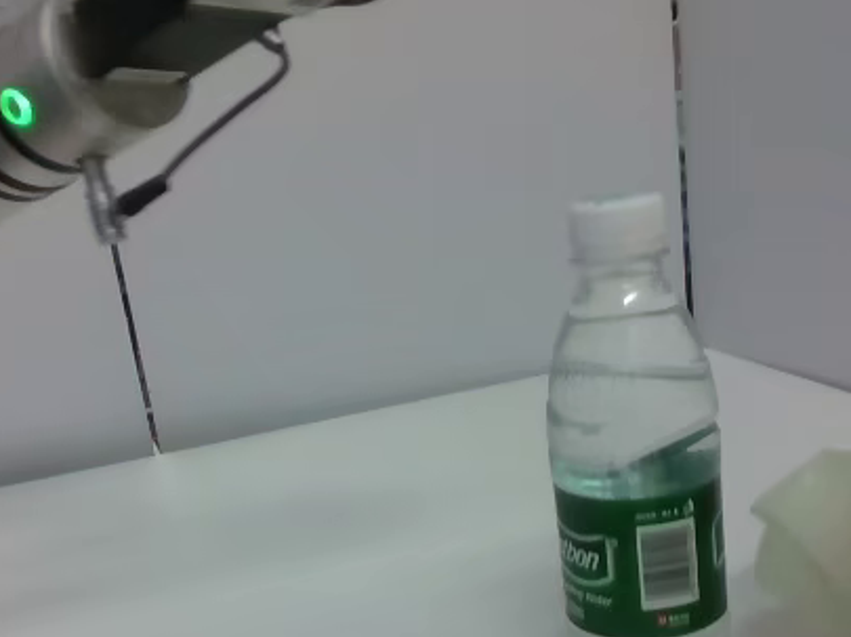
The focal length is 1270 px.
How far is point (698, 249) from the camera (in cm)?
91.7
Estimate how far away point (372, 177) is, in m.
0.854
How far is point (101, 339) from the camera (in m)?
0.837
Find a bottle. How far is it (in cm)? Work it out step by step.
Pixel: (635, 440)
Opposite edges: (551, 454), (719, 446)
Size in the image = √((719 − 551)² + (454 − 446)²) = 168 px
Actual size ≈ 5.7 cm
Distance from the camera = focal length × actual size / size in the image = 1270 × 5.7 / 168 = 43.1 cm
